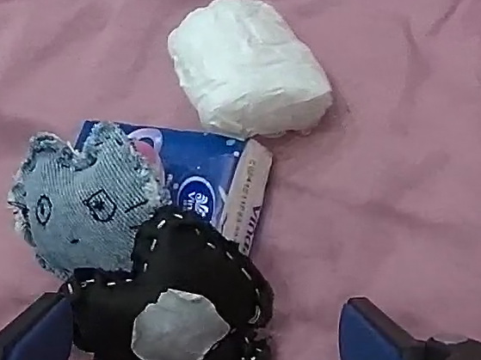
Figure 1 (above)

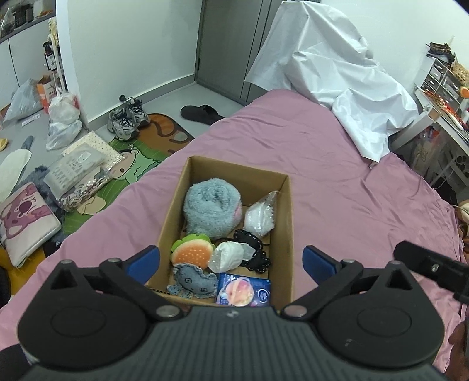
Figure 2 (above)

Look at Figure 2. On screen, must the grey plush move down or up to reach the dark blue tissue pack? down
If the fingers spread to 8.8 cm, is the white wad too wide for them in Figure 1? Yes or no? no
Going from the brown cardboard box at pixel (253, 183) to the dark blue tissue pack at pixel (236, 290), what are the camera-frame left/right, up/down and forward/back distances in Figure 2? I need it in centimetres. 2.6 cm to the left, 14.5 cm down and 6.6 cm back
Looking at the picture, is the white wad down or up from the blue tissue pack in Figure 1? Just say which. up
